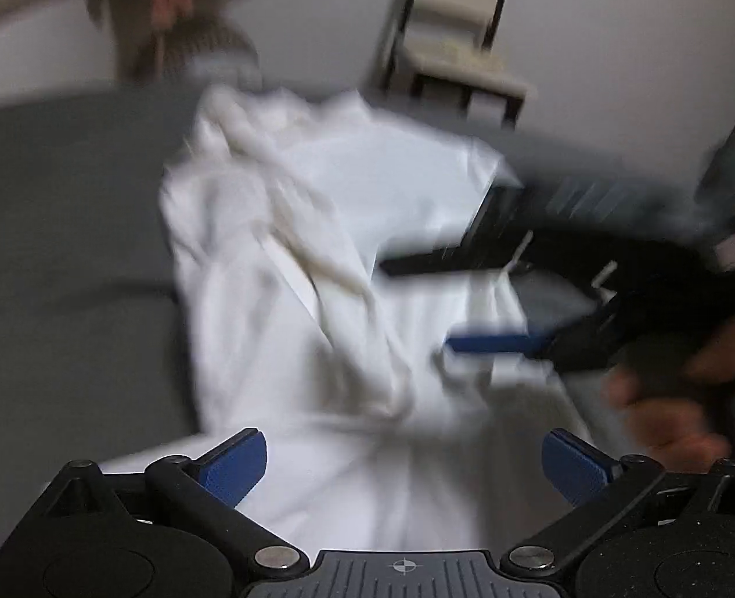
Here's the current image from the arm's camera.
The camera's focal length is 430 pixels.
Of the spot at pixel (209, 258) and the spot at pixel (612, 268), the one in front from the camera's view is the spot at pixel (612, 268).
Between the spot at pixel (310, 365) and the spot at pixel (359, 583), the one closer to the camera is the spot at pixel (359, 583).
Along the camera's viewing axis, the spot at pixel (72, 366) is 18.4 cm out.
Measured from the camera, the spot at pixel (152, 333) is 21.2 cm away.
Measured point to point, the spot at pixel (612, 268) and the spot at pixel (72, 366) are 24.9 cm apart.
